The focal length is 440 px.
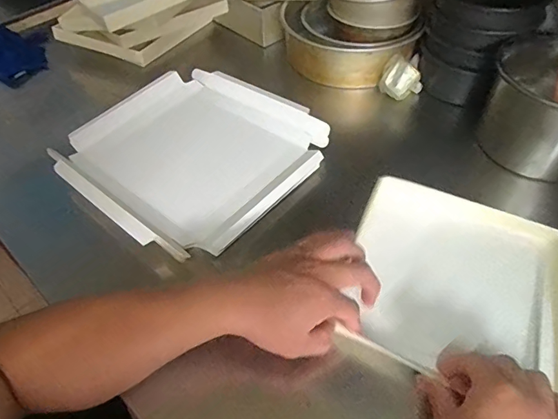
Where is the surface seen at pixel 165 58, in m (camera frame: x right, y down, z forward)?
(-0.234, -0.311, 0.880)

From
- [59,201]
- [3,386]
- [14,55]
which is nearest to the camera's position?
[3,386]

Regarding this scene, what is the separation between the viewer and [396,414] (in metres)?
0.418

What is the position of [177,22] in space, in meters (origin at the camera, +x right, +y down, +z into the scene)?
(-0.185, -0.340, 0.781)

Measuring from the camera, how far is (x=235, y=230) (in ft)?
1.766

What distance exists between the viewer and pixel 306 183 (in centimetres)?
63.1

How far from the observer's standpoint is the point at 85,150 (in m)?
0.639

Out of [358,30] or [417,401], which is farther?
[358,30]

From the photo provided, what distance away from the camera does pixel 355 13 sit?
76.0 centimetres

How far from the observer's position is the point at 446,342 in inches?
18.32

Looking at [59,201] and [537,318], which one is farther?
[59,201]

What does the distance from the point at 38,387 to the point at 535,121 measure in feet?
2.188

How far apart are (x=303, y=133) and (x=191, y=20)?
347mm

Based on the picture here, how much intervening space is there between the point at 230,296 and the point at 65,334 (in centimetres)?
15.6

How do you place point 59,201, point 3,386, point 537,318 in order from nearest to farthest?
point 3,386 → point 537,318 → point 59,201

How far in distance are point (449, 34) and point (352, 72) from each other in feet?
0.550

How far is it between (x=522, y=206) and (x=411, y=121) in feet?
0.717

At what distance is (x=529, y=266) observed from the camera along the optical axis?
0.514 m

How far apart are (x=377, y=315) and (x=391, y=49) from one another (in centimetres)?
45.3

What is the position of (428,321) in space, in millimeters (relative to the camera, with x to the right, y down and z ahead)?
(159, 120, 479)

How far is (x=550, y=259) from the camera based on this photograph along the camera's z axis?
50.8 centimetres

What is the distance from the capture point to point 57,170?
59.3 cm

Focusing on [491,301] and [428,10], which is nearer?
[491,301]
